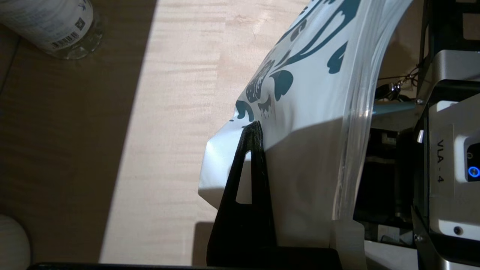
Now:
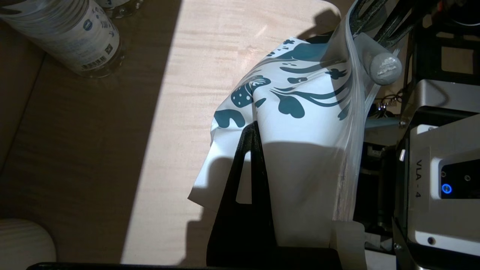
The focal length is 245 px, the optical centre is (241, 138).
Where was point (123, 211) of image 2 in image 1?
[103, 201]
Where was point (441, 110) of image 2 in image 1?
[465, 84]
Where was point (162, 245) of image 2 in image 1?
[145, 239]
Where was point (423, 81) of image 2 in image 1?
[442, 53]
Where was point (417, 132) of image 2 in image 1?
[437, 109]
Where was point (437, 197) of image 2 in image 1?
[463, 180]
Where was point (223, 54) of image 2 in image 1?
[209, 27]
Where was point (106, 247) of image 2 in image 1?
[84, 242]
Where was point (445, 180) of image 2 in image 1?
[472, 162]
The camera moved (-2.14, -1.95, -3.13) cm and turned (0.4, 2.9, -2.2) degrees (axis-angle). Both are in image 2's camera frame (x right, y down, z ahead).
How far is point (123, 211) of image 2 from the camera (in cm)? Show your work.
In image 1: (103, 201)
Lens distortion: small
Without the rotation = (103, 201) rotated by (-0.4, -2.9, 2.2) degrees = (83, 199)
Disparity in x = 83 − 123 = -40 px
Pixels from centre = 83 − 241 = -158 px
Depth = (focal length × move right − pixels from centre × move ahead) ÷ disparity = (245 × (-2.14) − (-158) × (-3.13)) ÷ (-40) = (-524.3 − 494.54) ÷ (-40) = -1018.84 ÷ (-40) = 25.5 cm
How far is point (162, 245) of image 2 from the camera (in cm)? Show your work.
In image 1: (145, 239)
Lens distortion: small
Without the rotation = (145, 239) rotated by (-0.4, -2.9, 2.2) degrees = (126, 239)
Disparity in x = 126 − 162 = -36 px
Pixels from centre = 126 − 241 = -115 px
Depth = (focal length × move right − pixels from centre × move ahead) ÷ disparity = (245 × (-2.14) − (-115) × (-3.13)) ÷ (-36) = (-524.3 − 359.95) ÷ (-36) = -884.25 ÷ (-36) = 24.6 cm
